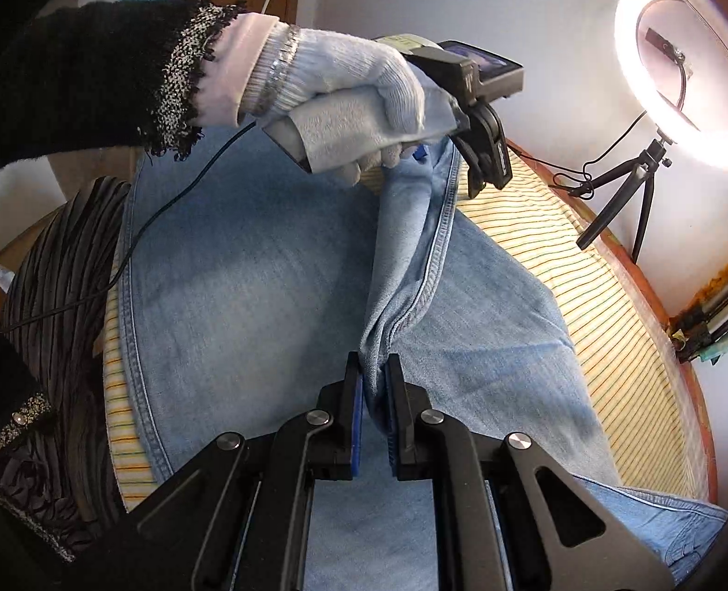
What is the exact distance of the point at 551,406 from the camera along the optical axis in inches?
5.88

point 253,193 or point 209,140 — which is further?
point 209,140

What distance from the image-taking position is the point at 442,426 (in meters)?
0.071

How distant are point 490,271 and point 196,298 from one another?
214 mm

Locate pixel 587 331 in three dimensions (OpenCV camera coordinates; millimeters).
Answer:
(208, 35, 204)

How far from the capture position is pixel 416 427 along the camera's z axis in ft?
0.244

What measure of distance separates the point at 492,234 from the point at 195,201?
0.287 meters

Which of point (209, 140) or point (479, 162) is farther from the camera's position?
point (209, 140)

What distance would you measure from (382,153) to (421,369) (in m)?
0.136

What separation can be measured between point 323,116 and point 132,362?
0.193 metres

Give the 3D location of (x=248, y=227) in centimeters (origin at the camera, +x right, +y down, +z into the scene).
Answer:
(-9.4, -5.5, 21.3)

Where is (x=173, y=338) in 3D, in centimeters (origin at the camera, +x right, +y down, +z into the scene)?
(-12.3, 2.8, 15.4)

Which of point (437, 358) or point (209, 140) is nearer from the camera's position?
point (437, 358)

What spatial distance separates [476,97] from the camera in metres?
0.148

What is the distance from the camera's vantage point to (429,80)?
13.7 centimetres

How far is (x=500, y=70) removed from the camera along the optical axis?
0.468 feet

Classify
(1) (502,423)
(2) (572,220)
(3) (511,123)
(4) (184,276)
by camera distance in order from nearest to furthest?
(1) (502,423), (4) (184,276), (2) (572,220), (3) (511,123)

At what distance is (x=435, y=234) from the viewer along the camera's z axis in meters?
0.195

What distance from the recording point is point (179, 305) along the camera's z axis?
0.167 meters

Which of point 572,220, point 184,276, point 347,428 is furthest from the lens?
point 572,220

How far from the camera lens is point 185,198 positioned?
0.740 feet

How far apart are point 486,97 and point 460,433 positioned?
0.682 ft

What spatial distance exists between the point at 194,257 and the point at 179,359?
83mm
